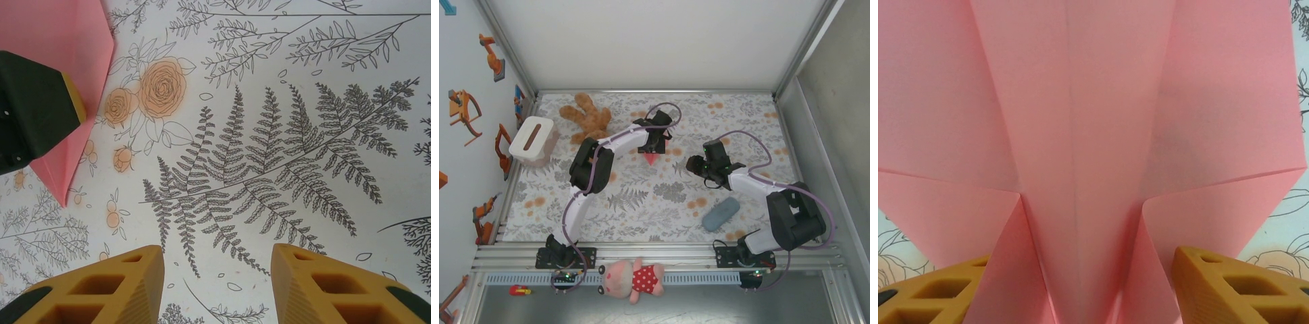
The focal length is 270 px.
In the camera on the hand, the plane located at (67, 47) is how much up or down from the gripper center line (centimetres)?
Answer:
From the hand camera's perspective, the plane located at (67, 47) is offset from the gripper centerline by 6.0 cm up.
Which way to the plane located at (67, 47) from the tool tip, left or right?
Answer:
Aligning the TCP with the plane located at (67, 47) requires a shift to the left.
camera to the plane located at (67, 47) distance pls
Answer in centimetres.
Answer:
The plane located at (67, 47) sits 22.1 cm from the camera.
